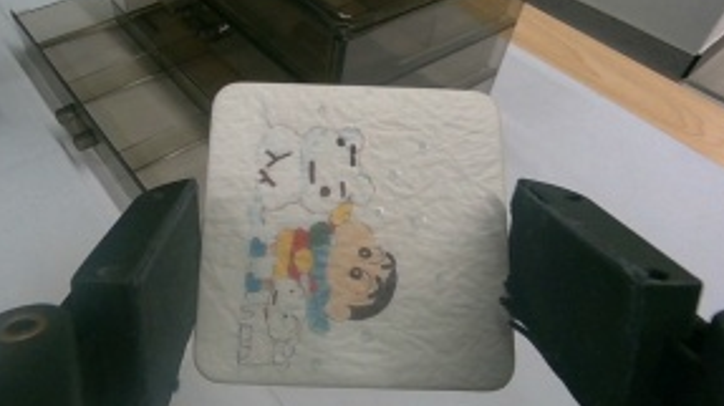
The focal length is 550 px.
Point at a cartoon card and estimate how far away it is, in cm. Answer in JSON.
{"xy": [354, 266], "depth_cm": 8.9}
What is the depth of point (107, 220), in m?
0.280
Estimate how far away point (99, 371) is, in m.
0.069
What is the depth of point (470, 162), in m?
0.095
